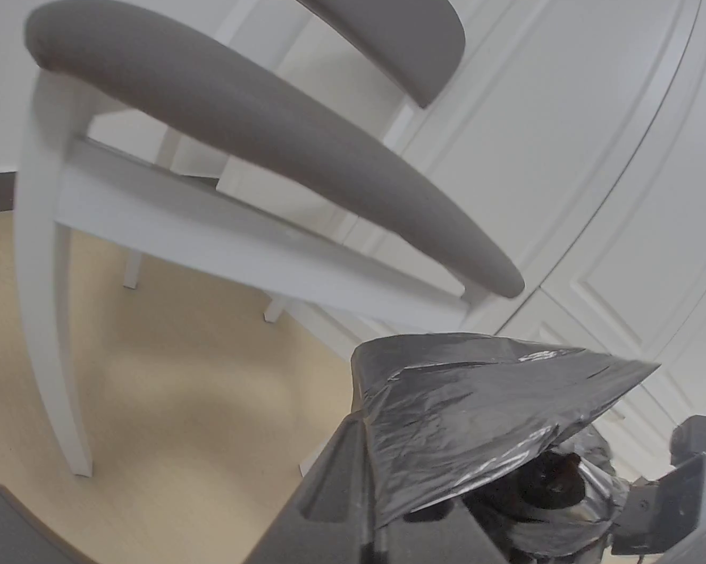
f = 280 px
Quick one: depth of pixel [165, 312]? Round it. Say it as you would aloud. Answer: Fifty centimetres
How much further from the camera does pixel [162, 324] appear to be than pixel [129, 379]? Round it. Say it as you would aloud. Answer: Twelve centimetres
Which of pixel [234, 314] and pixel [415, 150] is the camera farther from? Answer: Pixel [234, 314]
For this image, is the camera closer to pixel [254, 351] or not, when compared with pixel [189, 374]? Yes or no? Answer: No
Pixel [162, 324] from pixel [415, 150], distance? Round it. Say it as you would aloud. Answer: Fifty-seven centimetres
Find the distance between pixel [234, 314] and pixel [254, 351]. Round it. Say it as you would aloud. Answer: Eleven centimetres
